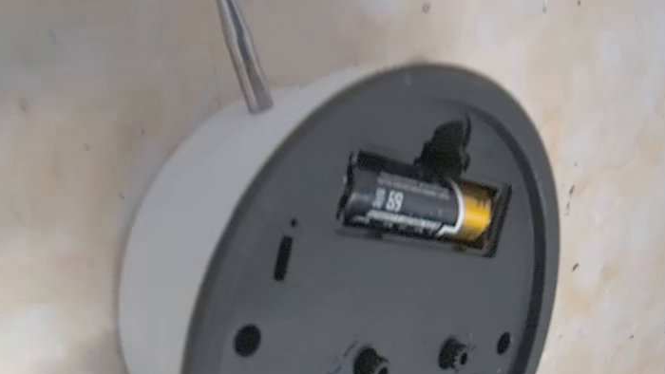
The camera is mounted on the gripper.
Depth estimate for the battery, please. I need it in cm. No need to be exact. 13
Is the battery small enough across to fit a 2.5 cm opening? yes
